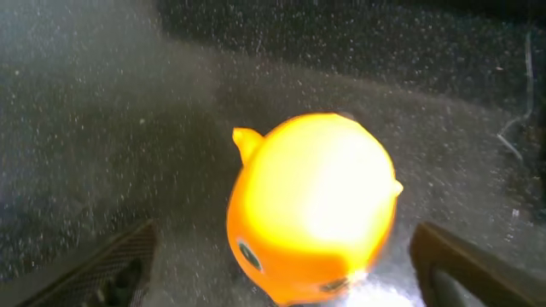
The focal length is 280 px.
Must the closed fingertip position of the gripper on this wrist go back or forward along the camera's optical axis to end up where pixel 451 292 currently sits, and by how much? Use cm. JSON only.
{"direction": "back", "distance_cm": 3.5}

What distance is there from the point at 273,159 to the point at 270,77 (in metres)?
0.163

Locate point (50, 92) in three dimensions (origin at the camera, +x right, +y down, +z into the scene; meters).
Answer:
(-0.193, -0.055, 0.245)

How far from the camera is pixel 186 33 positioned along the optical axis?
253 millimetres

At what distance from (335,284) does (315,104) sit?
168 mm

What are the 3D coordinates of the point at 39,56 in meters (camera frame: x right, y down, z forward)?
(-0.211, -0.091, 0.254)

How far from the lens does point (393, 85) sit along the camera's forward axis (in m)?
0.232

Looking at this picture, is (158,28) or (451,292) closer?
(451,292)

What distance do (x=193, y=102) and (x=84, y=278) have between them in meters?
0.188

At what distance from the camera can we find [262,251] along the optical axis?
8.6 cm

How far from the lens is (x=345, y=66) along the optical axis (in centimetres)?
23.8

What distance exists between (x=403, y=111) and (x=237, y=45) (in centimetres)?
15.4

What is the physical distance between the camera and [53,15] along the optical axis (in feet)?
0.868

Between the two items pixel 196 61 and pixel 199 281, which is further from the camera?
pixel 196 61

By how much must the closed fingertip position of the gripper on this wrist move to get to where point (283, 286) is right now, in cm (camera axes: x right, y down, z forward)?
(0.5, 0.7, -0.8)

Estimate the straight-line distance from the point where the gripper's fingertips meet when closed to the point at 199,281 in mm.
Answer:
130

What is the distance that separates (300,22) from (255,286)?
8.81 inches

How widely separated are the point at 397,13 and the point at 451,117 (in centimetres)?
10.5

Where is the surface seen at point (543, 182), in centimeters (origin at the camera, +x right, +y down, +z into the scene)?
(21.1, 2.2, 20.9)

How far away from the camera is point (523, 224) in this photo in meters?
0.202

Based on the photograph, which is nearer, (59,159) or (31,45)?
(59,159)

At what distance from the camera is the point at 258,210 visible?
87 mm

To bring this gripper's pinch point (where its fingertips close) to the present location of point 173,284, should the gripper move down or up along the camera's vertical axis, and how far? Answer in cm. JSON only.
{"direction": "down", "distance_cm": 6.0}

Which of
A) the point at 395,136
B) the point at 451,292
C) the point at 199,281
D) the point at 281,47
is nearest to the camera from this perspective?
the point at 451,292

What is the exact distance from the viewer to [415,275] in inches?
3.07

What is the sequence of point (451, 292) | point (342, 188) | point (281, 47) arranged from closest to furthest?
point (451, 292), point (342, 188), point (281, 47)

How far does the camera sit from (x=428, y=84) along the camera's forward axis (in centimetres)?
23.0
